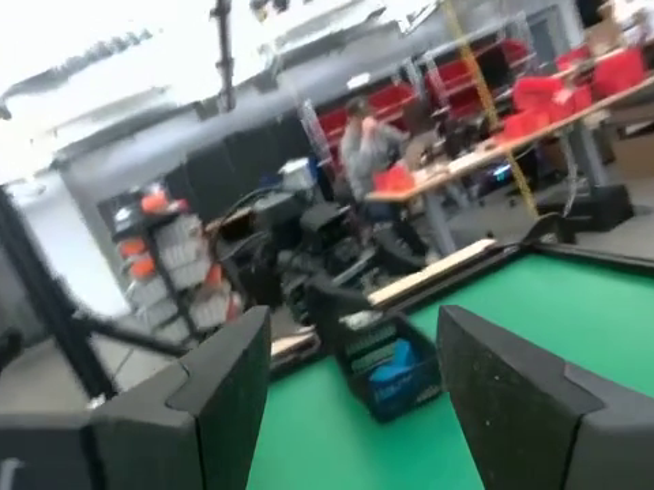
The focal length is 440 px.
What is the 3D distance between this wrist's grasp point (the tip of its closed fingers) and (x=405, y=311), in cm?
61.6

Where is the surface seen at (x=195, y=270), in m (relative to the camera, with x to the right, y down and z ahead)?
(-0.822, 0.157, 2.714)

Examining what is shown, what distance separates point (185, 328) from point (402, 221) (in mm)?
1648

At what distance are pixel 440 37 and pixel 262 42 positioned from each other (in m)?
1.82

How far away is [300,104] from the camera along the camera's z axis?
426.5 centimetres

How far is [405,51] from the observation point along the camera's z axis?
14.618ft

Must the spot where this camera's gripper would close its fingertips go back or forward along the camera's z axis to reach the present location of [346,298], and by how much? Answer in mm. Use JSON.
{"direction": "forward", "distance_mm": 371}

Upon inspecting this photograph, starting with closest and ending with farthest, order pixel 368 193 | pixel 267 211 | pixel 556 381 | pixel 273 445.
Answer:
pixel 556 381 < pixel 273 445 < pixel 267 211 < pixel 368 193

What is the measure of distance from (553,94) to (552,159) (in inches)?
58.33

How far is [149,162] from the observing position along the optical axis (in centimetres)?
406.5

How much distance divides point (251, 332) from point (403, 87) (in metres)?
4.43

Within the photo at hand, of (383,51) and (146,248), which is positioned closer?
(146,248)

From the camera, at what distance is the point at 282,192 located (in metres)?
0.60

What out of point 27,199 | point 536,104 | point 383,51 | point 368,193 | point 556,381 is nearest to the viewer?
point 556,381

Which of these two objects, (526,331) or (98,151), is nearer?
(526,331)

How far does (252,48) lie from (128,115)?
1316 millimetres

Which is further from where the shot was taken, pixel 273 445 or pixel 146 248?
pixel 146 248

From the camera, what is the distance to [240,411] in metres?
0.07

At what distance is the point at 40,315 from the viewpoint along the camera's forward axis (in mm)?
604

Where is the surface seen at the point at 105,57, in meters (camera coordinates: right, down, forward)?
(-1.784, -1.508, 3.461)

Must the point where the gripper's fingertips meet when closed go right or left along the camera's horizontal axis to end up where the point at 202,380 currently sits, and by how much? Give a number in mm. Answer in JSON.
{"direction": "left", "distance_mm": 25}

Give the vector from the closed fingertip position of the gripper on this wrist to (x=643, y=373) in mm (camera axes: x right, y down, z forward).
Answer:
(272, 94, 285)

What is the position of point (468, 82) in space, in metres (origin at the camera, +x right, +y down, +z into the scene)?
(1.238, -1.434, 3.919)

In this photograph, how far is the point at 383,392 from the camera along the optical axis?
1.524ft

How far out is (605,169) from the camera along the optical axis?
11.766 feet

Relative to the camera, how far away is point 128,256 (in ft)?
8.55

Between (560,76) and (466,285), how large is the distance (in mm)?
2351
